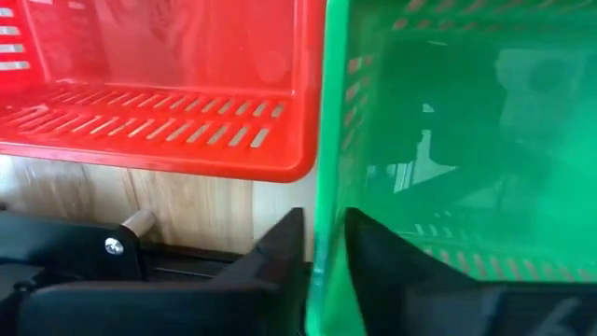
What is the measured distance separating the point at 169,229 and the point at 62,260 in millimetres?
64

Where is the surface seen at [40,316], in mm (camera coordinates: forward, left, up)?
(33, 29, -16)

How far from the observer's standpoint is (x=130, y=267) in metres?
0.166

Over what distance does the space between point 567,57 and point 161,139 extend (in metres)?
0.149

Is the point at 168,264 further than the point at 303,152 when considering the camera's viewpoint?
Yes

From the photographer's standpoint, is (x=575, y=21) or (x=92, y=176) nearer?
(x=575, y=21)

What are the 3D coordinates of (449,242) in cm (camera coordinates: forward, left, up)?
(14.4, -7.1, -3.4)

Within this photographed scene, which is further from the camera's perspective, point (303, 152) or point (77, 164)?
point (77, 164)

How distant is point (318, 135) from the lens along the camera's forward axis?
0.276 feet

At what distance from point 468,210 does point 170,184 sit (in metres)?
0.154

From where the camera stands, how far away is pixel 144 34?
0.139m

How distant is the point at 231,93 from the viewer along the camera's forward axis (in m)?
0.142

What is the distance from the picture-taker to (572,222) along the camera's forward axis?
0.131m

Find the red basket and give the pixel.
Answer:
(168, 103)

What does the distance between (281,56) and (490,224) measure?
12.1cm

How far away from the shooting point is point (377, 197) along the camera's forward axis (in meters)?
0.141

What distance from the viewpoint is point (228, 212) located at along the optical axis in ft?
0.564

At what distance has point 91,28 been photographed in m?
0.144
